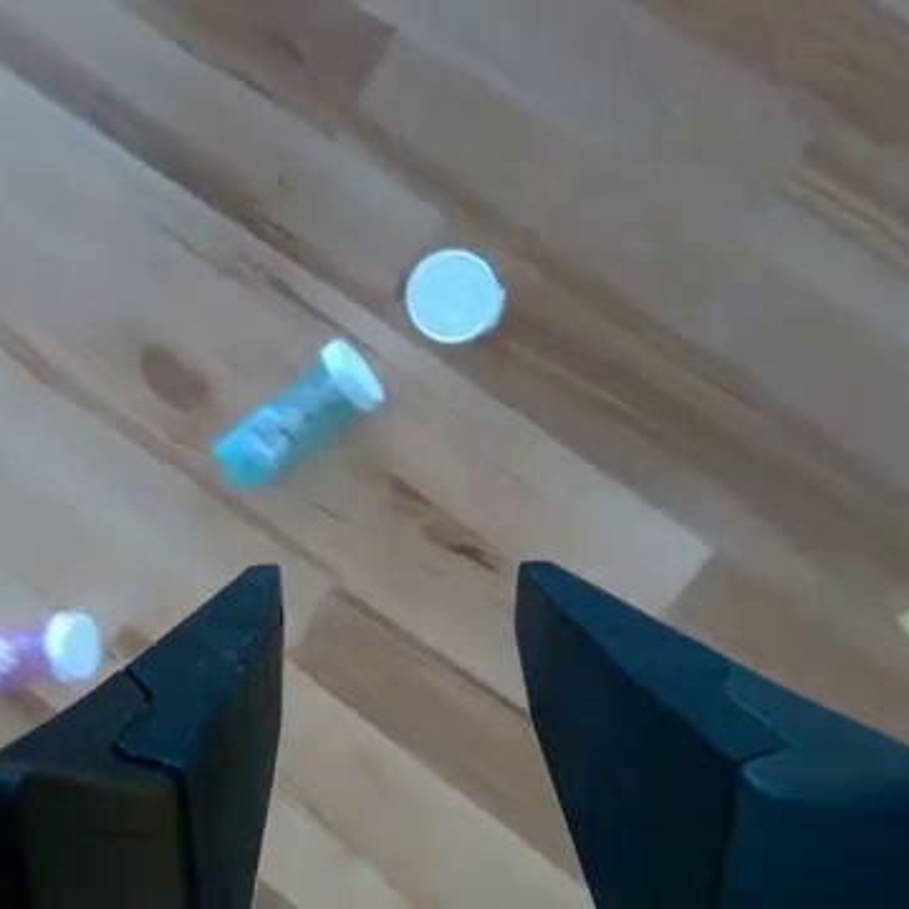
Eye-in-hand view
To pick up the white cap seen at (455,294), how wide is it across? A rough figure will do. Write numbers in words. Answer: Three centimetres
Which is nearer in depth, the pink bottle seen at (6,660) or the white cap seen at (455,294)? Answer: The white cap
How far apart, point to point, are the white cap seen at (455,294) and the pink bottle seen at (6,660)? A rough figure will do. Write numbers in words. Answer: Twenty-five centimetres
